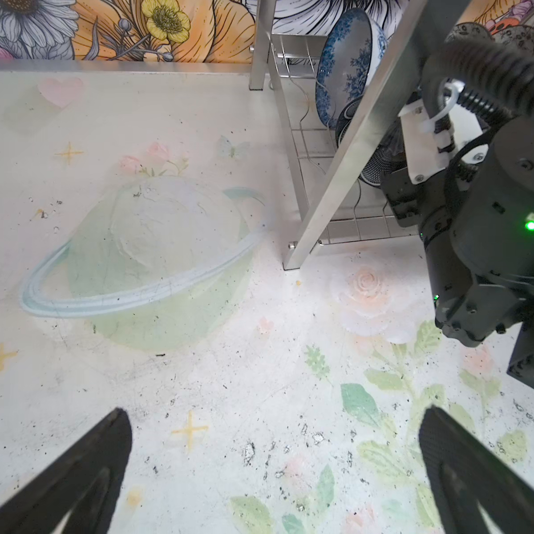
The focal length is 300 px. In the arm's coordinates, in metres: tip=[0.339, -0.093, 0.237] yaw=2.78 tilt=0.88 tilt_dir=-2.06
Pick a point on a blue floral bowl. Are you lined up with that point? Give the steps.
Blue floral bowl: pixel (355, 45)
Going straight down, the gripper lands at: (240, 406)
Error right in the image ≈ 0.121 m
Error up in the image ≈ 0.382 m
Image right, in the arm's axes = (cos(yaw), sin(yaw)) = (cos(2.78), sin(2.78)) = (-0.935, 0.354)
Image up, in the arm's axes = (-sin(yaw), cos(yaw)) = (-0.354, -0.935)
Move = error right · image right + error up · image up = 0.121 · (-0.935, 0.354) + 0.382 · (-0.354, -0.935) = (-0.248, -0.314) m
Goal = tip + move = (0.339, -0.093) + (-0.248, -0.314) = (0.091, -0.407) m
Distance to move = √((-0.248)² + (-0.314)²) = 0.400 m
Lined up (within 0.02 m)? 0.400 ≥ 0.02, so no
